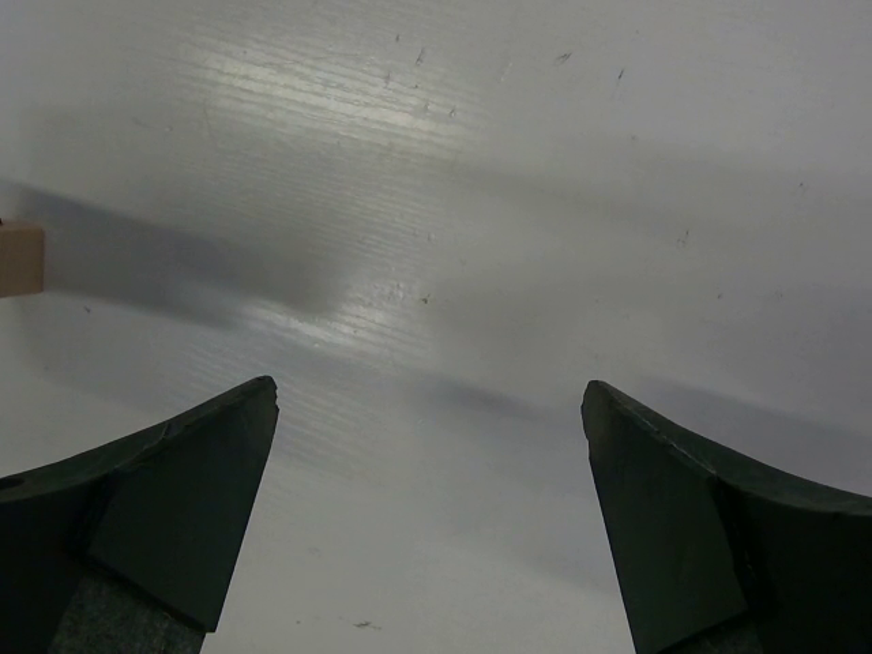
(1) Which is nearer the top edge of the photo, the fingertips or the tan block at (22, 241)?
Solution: the tan block at (22, 241)
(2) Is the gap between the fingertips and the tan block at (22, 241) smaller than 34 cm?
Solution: yes
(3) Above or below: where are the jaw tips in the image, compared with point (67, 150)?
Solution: below
